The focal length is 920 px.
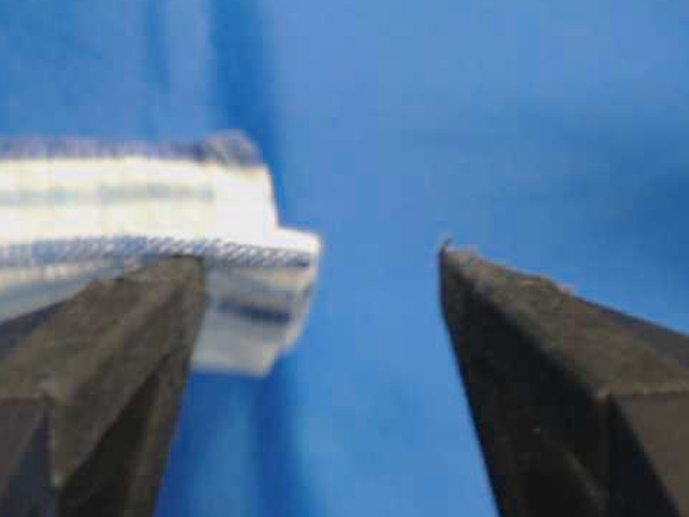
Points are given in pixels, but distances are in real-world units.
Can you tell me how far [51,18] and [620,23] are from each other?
0.17 m

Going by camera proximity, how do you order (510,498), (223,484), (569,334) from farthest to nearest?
(223,484), (510,498), (569,334)

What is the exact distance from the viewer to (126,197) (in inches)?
9.57

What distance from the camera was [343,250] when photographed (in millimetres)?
250

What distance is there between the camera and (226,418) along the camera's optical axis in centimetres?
23.2

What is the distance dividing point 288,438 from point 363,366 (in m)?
0.03

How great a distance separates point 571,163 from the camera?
27.0 cm

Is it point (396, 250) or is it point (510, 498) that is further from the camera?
point (396, 250)

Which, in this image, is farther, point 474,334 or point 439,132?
point 439,132

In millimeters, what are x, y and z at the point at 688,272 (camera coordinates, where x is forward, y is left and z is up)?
(266, -97, -4)

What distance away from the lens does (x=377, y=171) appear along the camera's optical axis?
259mm

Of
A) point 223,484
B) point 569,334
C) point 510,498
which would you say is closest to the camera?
point 569,334

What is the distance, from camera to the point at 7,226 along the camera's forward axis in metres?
0.23

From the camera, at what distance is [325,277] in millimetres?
248

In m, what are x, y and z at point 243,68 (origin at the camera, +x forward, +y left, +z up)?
(0.262, 0.029, 0.055)

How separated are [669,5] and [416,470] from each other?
0.548 ft

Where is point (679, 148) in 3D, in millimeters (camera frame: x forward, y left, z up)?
(277, -99, 33)

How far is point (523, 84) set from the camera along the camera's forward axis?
10.83 inches

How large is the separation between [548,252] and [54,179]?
13.7 cm

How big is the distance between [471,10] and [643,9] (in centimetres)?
5.6

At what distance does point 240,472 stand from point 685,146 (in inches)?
6.35

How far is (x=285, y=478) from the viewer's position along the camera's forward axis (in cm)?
23.0

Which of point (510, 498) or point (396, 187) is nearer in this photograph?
point (510, 498)
